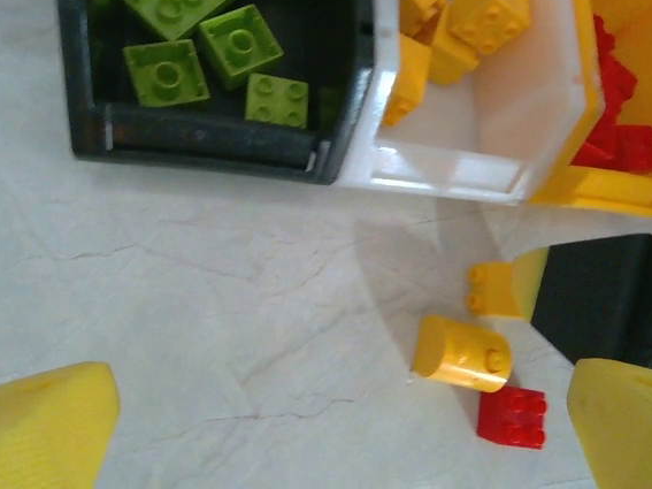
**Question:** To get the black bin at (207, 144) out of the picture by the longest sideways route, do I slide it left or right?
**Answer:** right

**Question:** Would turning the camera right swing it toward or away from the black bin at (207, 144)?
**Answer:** away from

